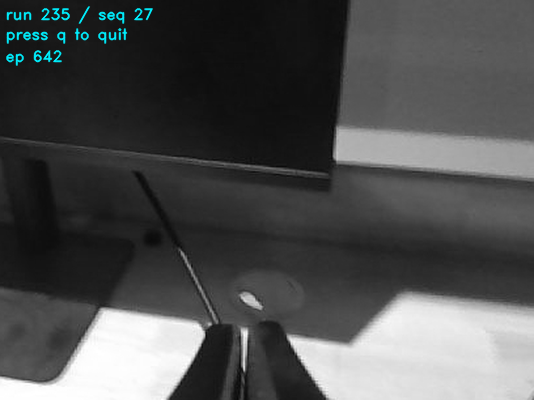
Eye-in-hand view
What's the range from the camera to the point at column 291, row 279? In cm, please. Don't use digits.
Fifty-nine centimetres.
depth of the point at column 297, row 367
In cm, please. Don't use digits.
Nine centimetres.
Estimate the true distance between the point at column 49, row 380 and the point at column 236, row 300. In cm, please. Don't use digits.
Seventeen centimetres.
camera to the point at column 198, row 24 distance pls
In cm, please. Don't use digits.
Thirty-eight centimetres.
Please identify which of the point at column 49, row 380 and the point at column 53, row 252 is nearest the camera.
The point at column 49, row 380.
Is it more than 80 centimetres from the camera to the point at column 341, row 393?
No.
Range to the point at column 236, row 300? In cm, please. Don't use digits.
Fifty-six centimetres.
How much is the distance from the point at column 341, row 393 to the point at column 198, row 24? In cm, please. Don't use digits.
Twenty-eight centimetres.
